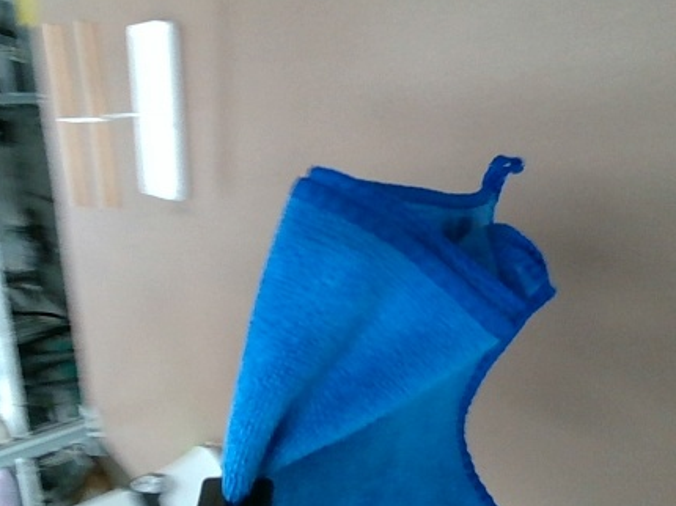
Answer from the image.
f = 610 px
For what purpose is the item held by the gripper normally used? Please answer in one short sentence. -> It is normally used for wiping or drying things.
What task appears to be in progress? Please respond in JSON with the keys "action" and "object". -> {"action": "holding or moving with a gripper", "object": "blue cloth"}
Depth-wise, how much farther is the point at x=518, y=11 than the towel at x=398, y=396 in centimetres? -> 29.9 cm.
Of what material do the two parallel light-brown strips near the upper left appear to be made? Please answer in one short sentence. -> They appear to be made of wood.
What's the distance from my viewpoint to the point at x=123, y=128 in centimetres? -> 100.2 cm.
